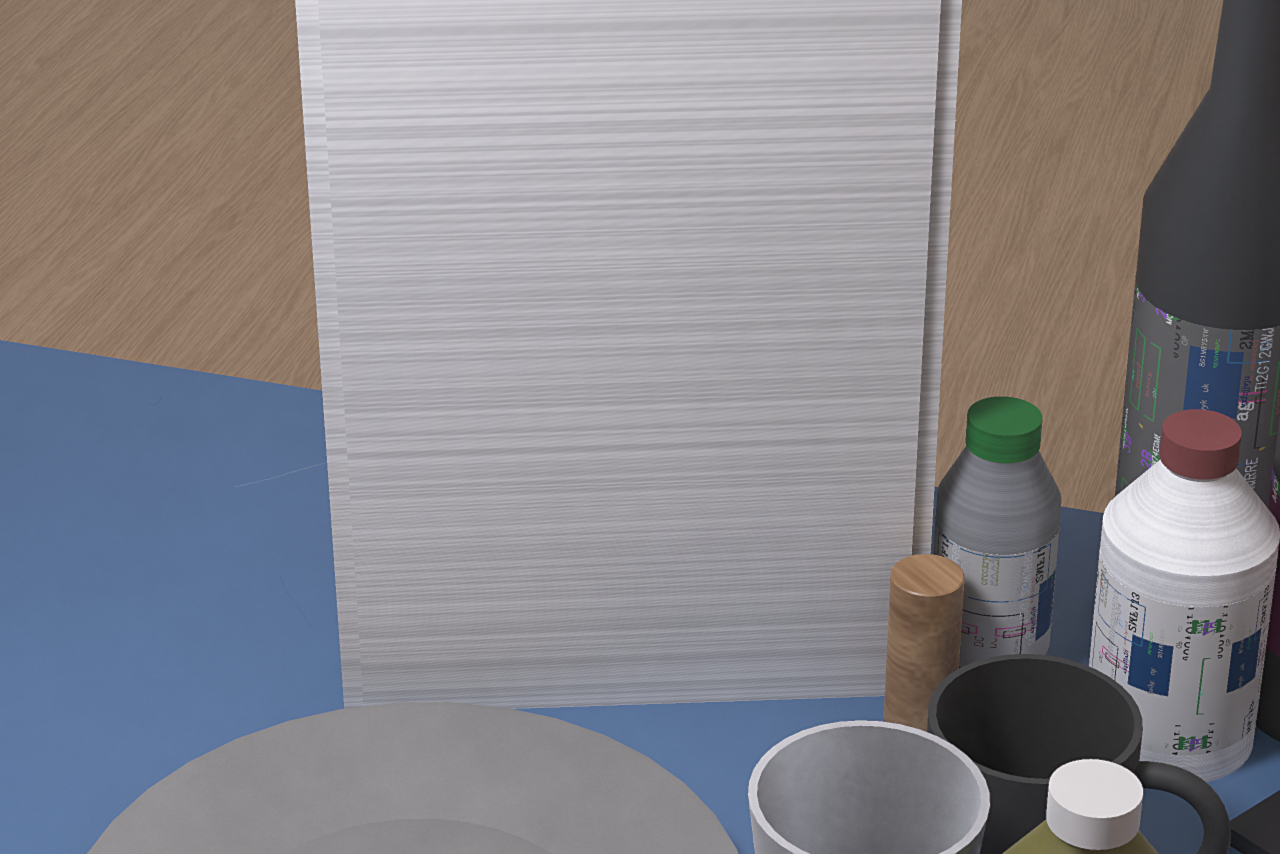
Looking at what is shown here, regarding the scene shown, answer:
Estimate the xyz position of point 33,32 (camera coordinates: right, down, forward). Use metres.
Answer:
(-0.658, -0.428, 3.284)

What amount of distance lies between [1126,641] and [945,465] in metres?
1.356

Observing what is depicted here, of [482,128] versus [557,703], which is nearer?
[482,128]

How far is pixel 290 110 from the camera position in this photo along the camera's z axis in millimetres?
3117

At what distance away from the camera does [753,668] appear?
124.6 centimetres

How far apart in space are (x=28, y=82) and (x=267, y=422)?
1.831 meters

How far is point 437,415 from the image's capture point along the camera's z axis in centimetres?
117.4

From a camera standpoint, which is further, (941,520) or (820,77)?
(941,520)

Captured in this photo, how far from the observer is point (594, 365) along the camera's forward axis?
116.5 cm

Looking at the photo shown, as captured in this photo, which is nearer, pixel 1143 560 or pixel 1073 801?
pixel 1073 801

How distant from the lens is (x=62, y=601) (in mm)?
1317

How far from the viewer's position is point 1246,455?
49.06 inches

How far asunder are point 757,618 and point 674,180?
204 millimetres

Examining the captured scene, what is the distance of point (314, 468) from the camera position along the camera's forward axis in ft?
4.618

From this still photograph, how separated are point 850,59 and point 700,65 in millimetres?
55

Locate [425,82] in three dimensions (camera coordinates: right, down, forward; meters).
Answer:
(-0.078, -0.125, 1.099)

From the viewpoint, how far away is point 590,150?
43.96 inches
